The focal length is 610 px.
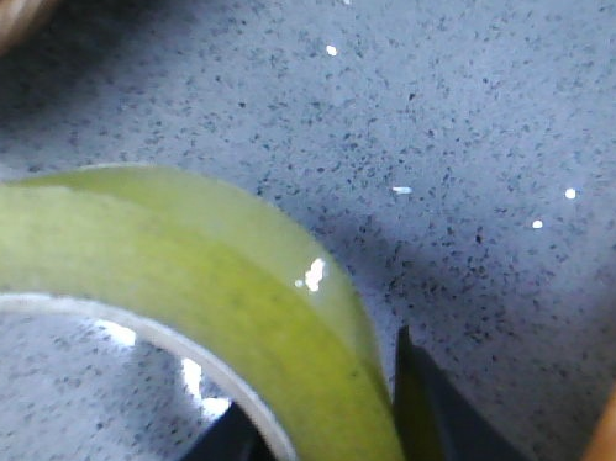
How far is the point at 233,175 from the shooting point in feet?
0.759

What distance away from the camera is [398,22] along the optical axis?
23.9cm

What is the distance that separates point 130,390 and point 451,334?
0.389 ft

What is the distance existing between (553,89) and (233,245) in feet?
0.630

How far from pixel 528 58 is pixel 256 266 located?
0.638 ft

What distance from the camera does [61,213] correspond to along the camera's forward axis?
3.20 inches

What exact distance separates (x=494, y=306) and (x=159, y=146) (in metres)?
0.139

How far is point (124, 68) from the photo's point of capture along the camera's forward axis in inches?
9.33

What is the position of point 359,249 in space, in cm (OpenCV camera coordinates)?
(2.0, 0.7, 22.8)

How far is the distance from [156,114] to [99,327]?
0.082 metres

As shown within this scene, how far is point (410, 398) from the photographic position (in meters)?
0.095

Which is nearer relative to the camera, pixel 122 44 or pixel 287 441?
pixel 287 441

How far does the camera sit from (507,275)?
0.226 metres

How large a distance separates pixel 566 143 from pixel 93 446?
208 millimetres

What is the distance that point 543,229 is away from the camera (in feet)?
0.747

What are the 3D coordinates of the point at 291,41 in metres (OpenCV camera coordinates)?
(-0.006, -0.074, 0.238)

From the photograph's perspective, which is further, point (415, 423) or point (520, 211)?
point (520, 211)

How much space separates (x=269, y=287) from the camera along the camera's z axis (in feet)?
0.268

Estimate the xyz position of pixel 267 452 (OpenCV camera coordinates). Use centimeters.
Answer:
(-0.5, 3.0, 8.2)

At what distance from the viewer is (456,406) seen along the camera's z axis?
0.089m

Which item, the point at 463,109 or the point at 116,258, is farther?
the point at 463,109
